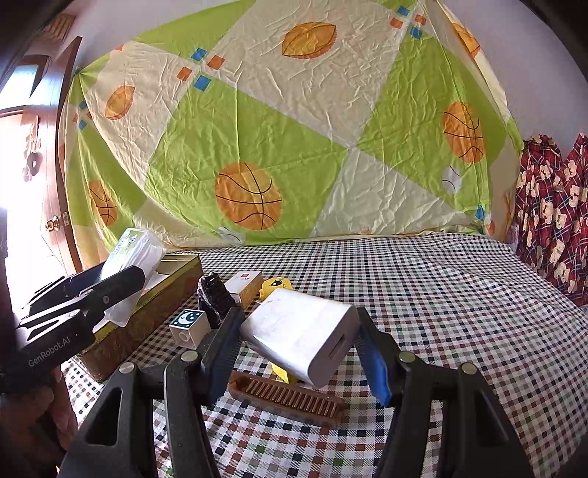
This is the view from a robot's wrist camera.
Query: Estimate the distance from the camera to the point at (149,167). (Unit: cm) Roughly is fine. Return JSON.
Result: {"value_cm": 47}
Query: Check whether the distance from the camera to the point at (219,116) is below 20 cm. Return JSON.
Result: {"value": false}
Query: Please tell me the depth of the point at (296,85) as seen from the camera. (Unit: cm) Roughly is fine. Return JSON.
Result: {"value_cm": 39}
